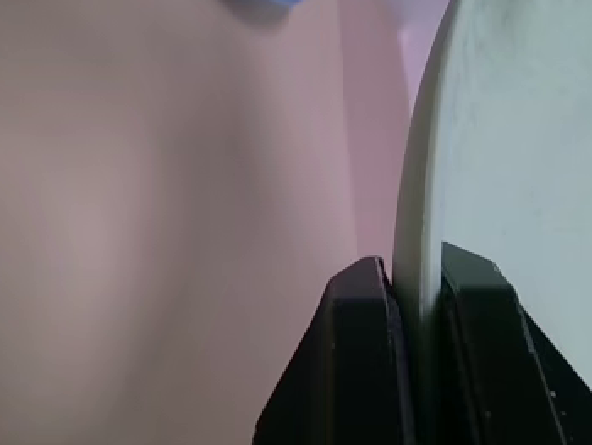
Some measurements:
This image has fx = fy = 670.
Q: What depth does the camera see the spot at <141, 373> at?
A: 25.5 centimeters
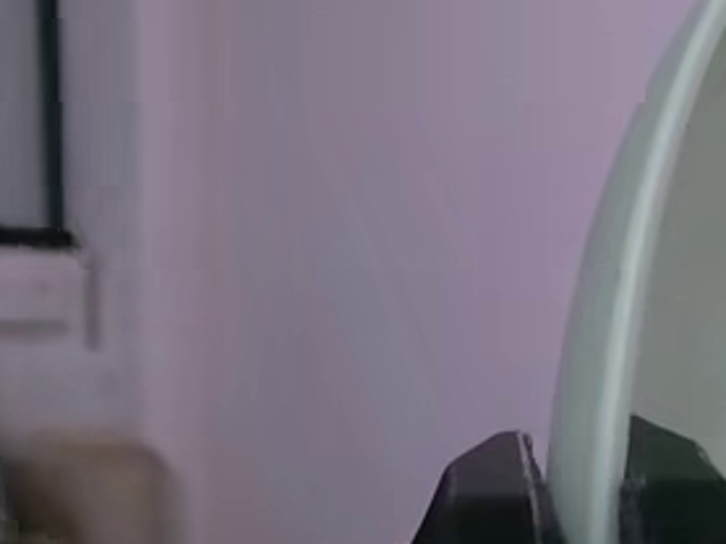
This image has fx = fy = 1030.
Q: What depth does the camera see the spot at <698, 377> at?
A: 11.1 centimeters
